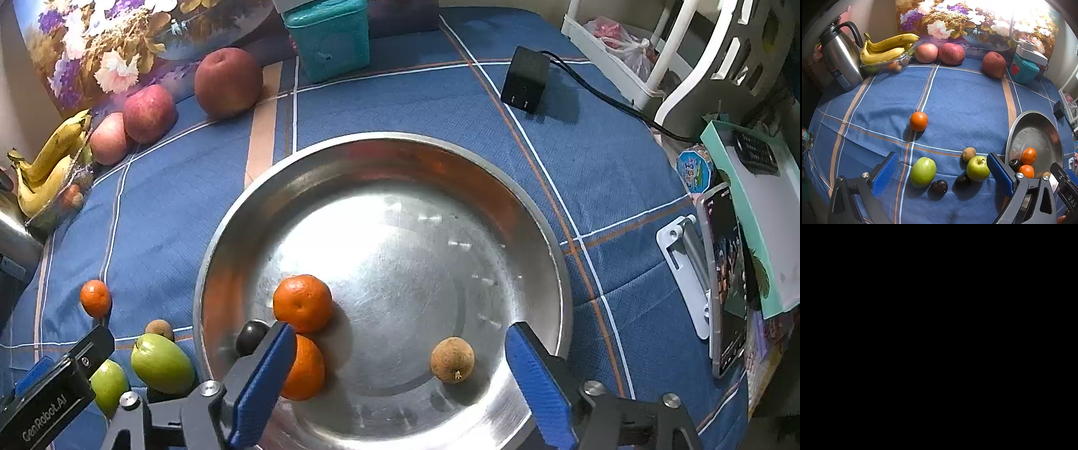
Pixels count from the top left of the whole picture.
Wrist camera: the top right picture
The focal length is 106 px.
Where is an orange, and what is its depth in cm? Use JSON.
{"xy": [919, 121], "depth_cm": 17.8}
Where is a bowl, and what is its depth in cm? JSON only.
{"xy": [1026, 118], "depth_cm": 18.6}
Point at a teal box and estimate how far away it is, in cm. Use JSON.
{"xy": [1023, 70], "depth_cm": 22.0}
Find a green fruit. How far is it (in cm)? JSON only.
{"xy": [923, 171], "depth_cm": 13.8}
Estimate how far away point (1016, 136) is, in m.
0.190
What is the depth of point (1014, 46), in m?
0.225
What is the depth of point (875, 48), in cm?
23.6
